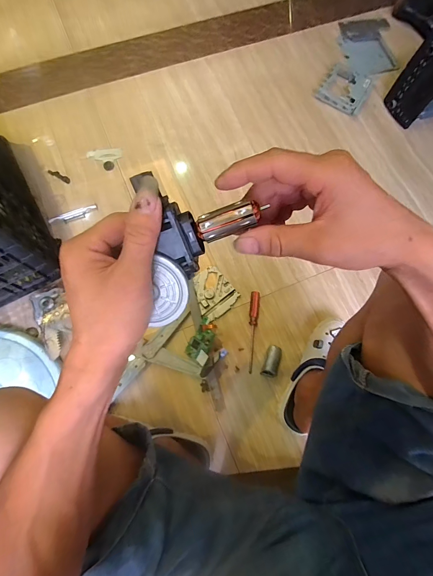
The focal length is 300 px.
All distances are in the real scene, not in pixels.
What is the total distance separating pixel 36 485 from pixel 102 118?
36.16 inches

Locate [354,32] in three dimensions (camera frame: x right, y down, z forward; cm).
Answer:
(43.2, -80.4, 95.5)

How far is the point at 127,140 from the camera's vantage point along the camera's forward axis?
847 mm

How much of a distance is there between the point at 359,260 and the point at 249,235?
0.258 ft

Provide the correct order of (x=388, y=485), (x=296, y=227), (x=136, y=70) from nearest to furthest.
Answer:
(x=296, y=227), (x=388, y=485), (x=136, y=70)

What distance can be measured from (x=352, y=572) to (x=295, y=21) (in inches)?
54.42

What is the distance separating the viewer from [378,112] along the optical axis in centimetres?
89.1

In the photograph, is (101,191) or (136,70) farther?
(136,70)

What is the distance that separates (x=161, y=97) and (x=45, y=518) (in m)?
0.99

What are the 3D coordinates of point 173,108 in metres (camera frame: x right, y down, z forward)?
(-0.125, -0.524, 0.883)

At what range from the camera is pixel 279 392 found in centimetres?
69.9

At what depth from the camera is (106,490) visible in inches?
11.52

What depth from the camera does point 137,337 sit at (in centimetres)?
22.8

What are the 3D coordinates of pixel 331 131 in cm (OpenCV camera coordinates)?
(32.4, -44.2, 85.6)

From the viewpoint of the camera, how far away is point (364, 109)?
90.4cm

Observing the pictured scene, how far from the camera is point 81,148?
0.83 meters

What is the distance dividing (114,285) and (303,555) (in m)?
0.35

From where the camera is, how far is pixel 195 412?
679 mm

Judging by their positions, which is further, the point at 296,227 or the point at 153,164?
the point at 153,164

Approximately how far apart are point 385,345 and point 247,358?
39.3 centimetres

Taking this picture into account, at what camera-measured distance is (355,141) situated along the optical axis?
84.8 cm

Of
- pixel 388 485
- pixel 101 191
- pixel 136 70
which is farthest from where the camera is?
pixel 136 70

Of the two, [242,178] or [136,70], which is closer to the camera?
[242,178]
